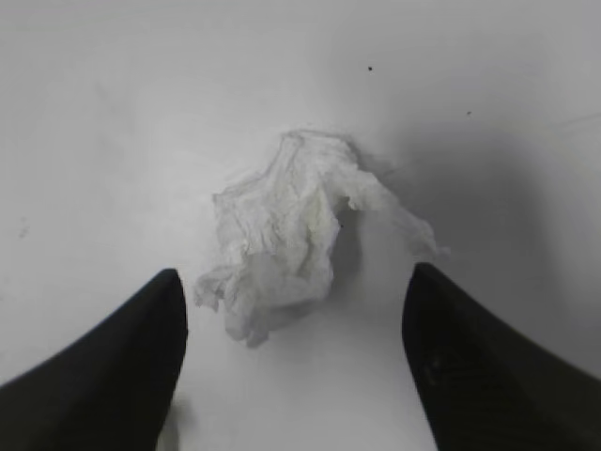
The distance between the lens and the point at (x=353, y=237) is 0.178 m.
Looking through the camera, the point at (x=127, y=427) is about 0.082 m away.
From where the picture was taken, the point at (x=439, y=82) is about 0.177 m away.
By my estimate, the point at (x=278, y=362) is 0.180 m from the camera.
From where the picture was taken, the point at (x=251, y=245) is about 0.179 m away.
As the crow flies, the point at (x=278, y=362) to the point at (x=439, y=82) is 0.125 m.
